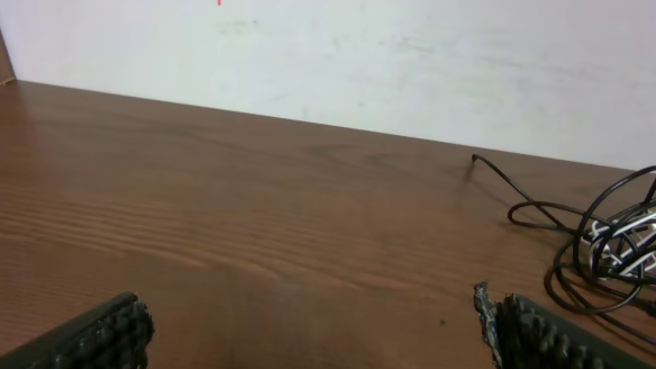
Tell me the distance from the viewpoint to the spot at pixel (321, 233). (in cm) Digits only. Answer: 37.7
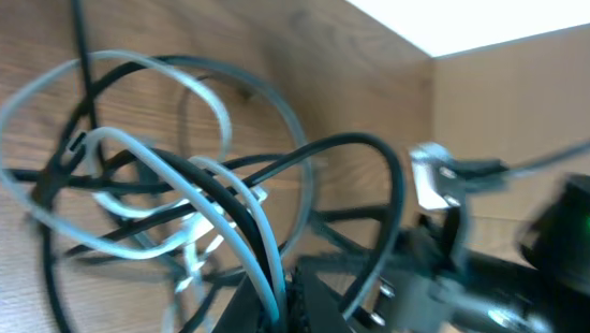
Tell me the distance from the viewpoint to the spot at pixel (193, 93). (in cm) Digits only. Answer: 40.6
